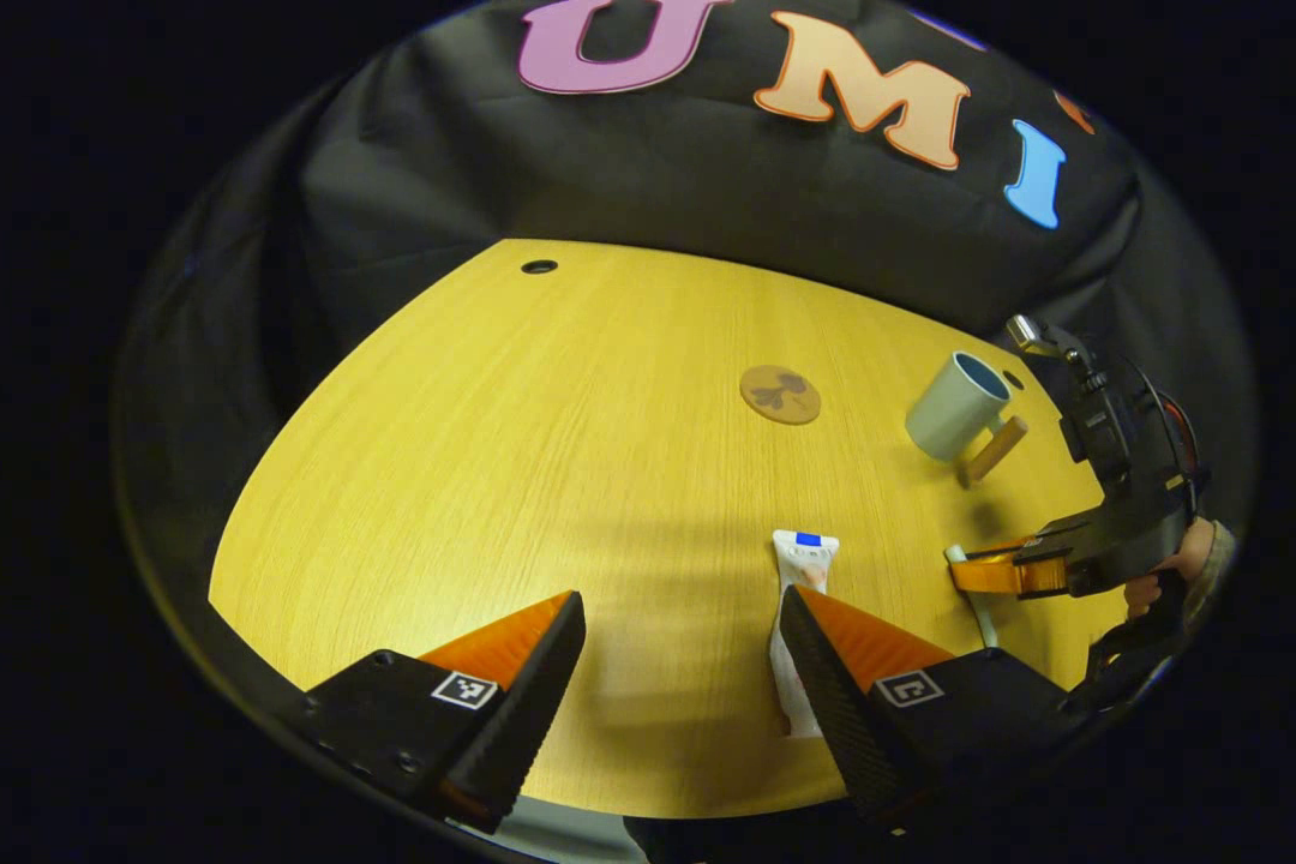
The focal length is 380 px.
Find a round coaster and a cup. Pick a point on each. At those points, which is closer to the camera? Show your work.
Round coaster: at (777, 391), depth ≈ 36.5 cm
Cup: at (964, 400), depth ≈ 28.1 cm
Comparison: 28.1 < 36.5
Closer: cup
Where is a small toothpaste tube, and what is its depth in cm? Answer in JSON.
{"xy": [804, 550], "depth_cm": 21.9}
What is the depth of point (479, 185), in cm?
44.6
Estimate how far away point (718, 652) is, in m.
0.188
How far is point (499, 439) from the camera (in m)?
0.267
